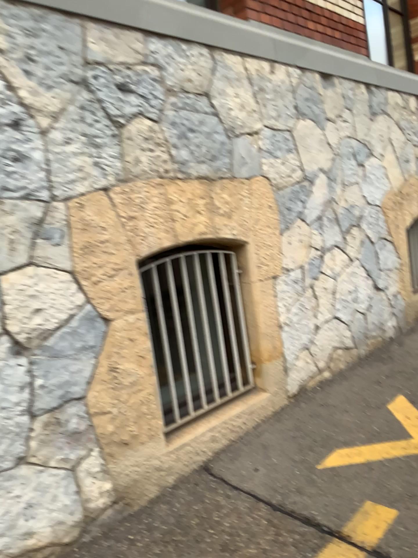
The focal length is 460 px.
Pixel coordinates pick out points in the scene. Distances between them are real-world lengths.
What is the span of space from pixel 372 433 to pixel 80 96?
2.34m

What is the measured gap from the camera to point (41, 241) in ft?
6.45

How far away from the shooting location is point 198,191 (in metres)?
2.64

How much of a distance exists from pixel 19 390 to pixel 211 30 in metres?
2.22

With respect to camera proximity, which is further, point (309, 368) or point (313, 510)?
point (309, 368)

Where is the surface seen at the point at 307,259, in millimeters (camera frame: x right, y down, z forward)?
(727, -99, 3365)

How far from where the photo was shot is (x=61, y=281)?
2.02 m

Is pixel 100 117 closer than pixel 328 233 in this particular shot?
Yes

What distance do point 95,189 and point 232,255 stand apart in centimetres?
107

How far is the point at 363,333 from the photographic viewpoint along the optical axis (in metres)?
3.93

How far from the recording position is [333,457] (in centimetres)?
203

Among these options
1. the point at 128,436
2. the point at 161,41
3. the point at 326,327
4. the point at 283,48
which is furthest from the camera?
the point at 326,327

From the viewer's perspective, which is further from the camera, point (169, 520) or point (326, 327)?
point (326, 327)

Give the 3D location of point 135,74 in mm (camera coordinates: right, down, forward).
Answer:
(-374, -1016, 2342)

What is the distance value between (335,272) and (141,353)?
192cm

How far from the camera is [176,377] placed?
102 inches

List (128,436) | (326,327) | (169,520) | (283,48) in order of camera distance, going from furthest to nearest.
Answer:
1. (326,327)
2. (283,48)
3. (128,436)
4. (169,520)

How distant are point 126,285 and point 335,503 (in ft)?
4.56

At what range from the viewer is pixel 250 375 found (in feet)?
10.1

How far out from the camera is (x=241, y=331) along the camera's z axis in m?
3.01

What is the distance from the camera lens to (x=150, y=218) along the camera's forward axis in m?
2.39

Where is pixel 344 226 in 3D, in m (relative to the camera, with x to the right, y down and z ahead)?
(1.10, -0.37, 3.72)

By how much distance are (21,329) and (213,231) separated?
124 centimetres
